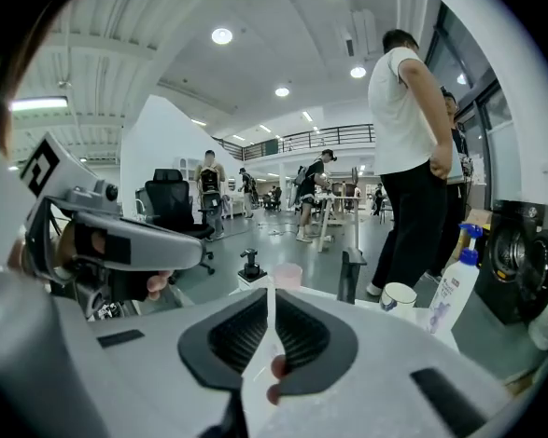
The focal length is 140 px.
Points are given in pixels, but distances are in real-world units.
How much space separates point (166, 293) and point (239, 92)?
7.47 meters

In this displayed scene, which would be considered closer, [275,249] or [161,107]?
[275,249]

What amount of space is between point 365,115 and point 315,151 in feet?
8.45

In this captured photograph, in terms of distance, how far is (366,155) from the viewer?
453.2 centimetres

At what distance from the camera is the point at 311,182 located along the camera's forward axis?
7.081ft

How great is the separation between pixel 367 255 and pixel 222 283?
5.724ft

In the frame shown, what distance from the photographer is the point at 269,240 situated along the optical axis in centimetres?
234.5

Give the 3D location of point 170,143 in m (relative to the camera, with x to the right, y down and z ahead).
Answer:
(-2.592, -1.910, 2.788)

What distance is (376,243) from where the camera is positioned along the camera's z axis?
1.99 meters

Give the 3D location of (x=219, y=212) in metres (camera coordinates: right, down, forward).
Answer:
(-0.979, -0.129, 2.432)

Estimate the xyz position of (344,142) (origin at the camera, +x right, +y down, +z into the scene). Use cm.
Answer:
(283.1, -305.7, 487.2)

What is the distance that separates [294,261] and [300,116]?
21.969 ft

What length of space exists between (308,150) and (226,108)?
4761mm

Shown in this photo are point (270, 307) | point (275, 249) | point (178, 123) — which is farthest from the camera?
point (178, 123)

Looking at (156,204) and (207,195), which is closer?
(156,204)

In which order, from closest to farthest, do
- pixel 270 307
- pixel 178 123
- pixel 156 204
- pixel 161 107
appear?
pixel 270 307, pixel 156 204, pixel 161 107, pixel 178 123

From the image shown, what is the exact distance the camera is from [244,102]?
18.099 feet

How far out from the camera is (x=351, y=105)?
438.3 centimetres

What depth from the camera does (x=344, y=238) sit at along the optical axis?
7.706ft

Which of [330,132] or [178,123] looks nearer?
[178,123]

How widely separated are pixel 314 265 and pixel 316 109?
22.304ft

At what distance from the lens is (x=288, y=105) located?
5.42 m

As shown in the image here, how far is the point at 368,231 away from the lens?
265.5cm
